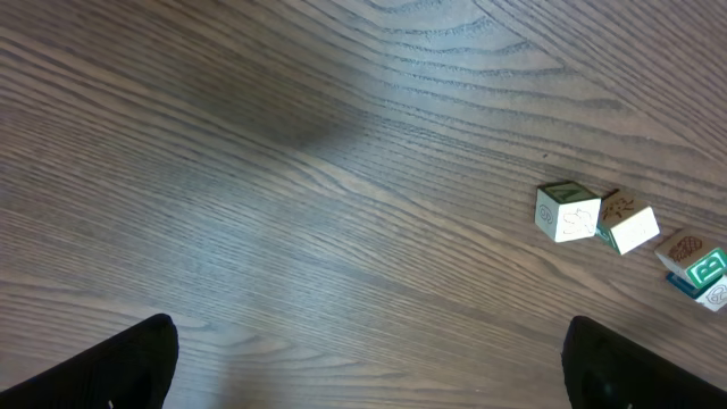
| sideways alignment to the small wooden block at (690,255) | 25.7 centimeters to the right |
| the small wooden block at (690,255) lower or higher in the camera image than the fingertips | higher |
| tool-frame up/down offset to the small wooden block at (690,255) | 9.0 centimeters down |
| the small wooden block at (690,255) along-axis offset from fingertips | 17.2 centimeters |
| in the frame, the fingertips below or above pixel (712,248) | below |
